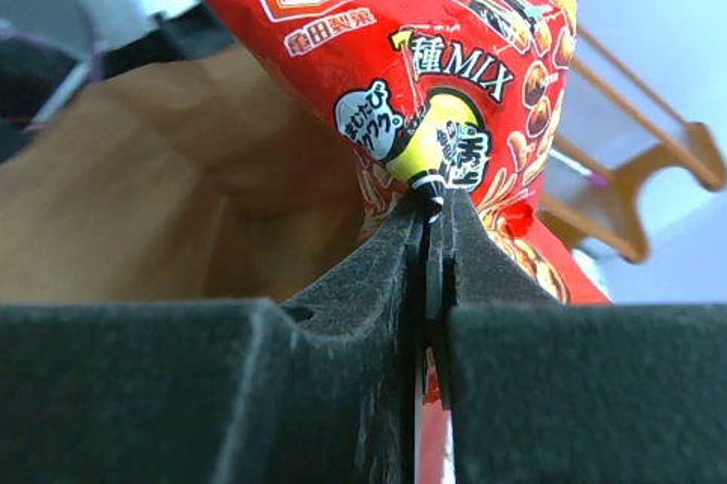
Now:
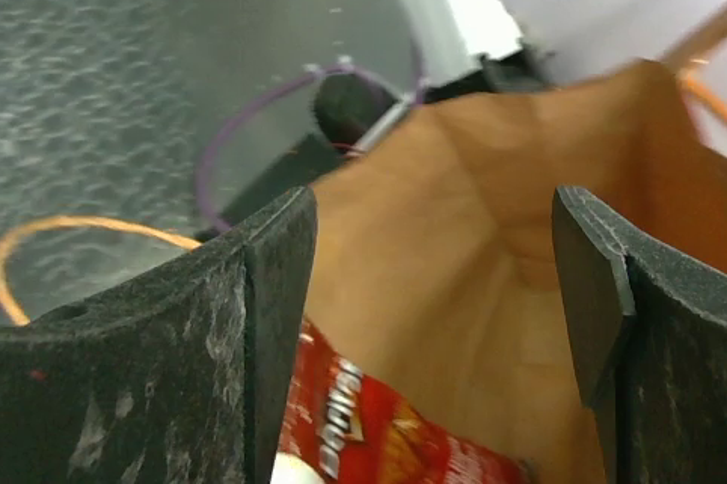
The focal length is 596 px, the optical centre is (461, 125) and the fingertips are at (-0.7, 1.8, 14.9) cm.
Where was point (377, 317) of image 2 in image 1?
[90, 282]
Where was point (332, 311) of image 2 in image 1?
[36, 290]
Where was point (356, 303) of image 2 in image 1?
[62, 277]
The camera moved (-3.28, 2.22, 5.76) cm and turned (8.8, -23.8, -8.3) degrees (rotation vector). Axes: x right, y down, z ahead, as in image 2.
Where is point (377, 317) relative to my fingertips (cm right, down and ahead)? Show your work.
Same point in image 1: (90, 282)
Lens distortion: small, but there's too little parallax to triangulate reliably
Estimated depth ≈ 35.6 cm
Right of the camera = (x − centre x) × depth ÷ focal length = (377 − 461) × 35.6 ÷ 596 = -5.0 cm
Down from the camera = (y − centre y) × depth ÷ focal length = (317 − 125) × 35.6 ÷ 596 = 11.5 cm
Offset = (right, down, depth) − fingertips = (-5.0, 11.5, 35.6) − (-0.7, 1.8, 14.9) = (-4.3, 9.7, 20.7) cm
Between the fingers? no
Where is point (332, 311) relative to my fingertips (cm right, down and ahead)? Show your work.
Same point in image 1: (36, 290)
Lens distortion: too large to triangulate
Estimated depth ≈ 32.7 cm
Right of the camera = (x − centre x) × depth ÷ focal length = (332 − 461) × 32.7 ÷ 596 = -7.1 cm
Down from the camera = (y − centre y) × depth ÷ focal length = (311 − 125) × 32.7 ÷ 596 = 10.2 cm
Offset = (right, down, depth) − fingertips = (-7.1, 10.2, 32.7) − (-0.7, 1.8, 14.9) = (-6.4, 8.4, 17.8) cm
Between the fingers? no
